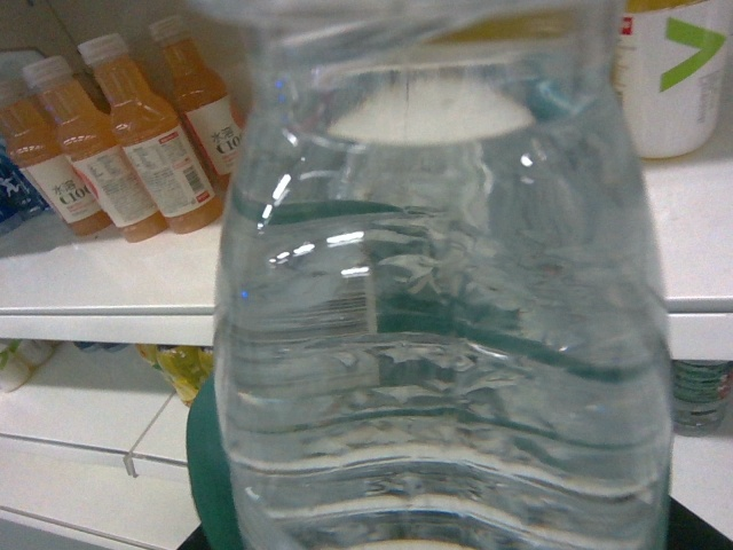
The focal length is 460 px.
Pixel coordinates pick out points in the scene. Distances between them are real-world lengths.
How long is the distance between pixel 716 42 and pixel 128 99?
0.48 m

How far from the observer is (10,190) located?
2.632 feet

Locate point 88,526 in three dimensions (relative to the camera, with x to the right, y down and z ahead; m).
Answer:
(-0.425, 0.356, 0.671)

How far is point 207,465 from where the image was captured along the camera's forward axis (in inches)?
3.64

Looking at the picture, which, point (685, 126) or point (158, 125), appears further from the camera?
point (158, 125)

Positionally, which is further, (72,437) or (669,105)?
(72,437)

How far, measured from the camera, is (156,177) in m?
0.47

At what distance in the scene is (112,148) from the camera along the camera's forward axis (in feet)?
1.58

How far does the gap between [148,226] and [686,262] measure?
1.692ft

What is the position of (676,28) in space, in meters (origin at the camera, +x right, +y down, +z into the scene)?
(0.188, -0.161, 0.284)

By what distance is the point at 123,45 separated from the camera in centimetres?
43.5

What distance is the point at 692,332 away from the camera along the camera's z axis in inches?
9.30

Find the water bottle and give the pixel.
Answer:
(441, 345)

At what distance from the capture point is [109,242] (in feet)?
1.84

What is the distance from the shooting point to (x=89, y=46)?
0.42 metres

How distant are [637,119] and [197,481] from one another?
1.160ft

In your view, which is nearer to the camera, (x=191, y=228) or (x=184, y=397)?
(x=191, y=228)
